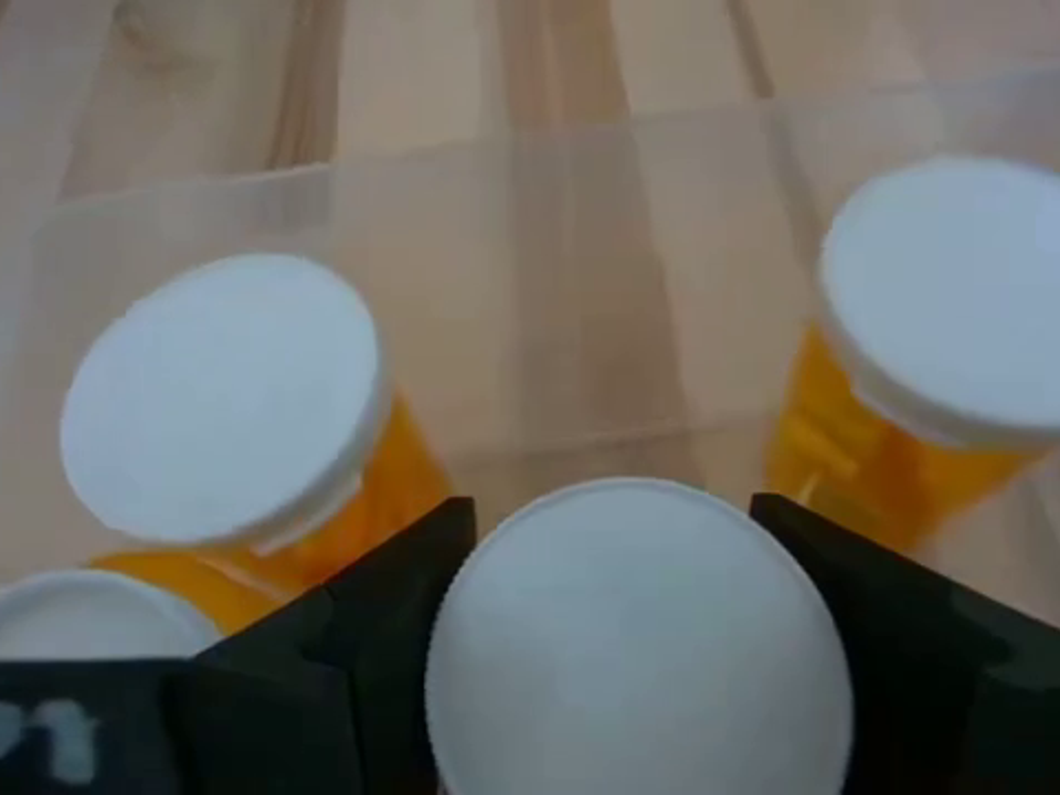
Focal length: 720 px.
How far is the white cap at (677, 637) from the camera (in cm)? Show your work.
Actual span ≈ 3.9 cm
Edges: (433, 637), (838, 637)
Apparent span = 838 - 433 = 405 px
Depth = focal length * actual span / apparent span = 720 * 3.9 / 405 = 6.9 cm
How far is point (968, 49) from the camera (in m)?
0.21
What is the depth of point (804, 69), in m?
0.22
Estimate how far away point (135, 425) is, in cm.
9.5
